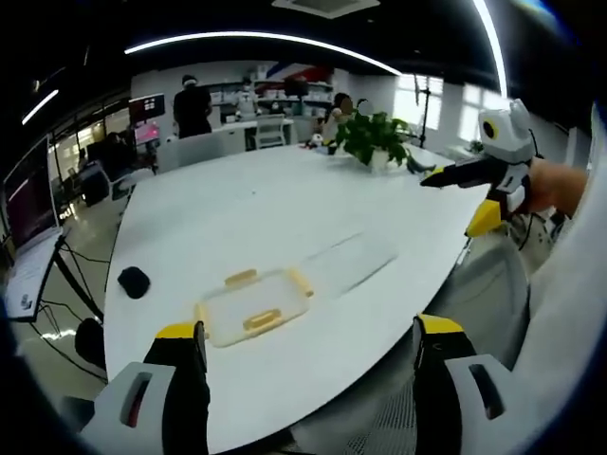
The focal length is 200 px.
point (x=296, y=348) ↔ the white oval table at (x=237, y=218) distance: 38.2 cm.
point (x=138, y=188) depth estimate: 74.6 cm.
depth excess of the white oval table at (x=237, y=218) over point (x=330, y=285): 17.1 cm.
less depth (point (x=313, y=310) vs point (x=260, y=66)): Point (x=313, y=310).
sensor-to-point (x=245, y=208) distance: 57.6 cm.
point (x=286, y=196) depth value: 64.3 cm.
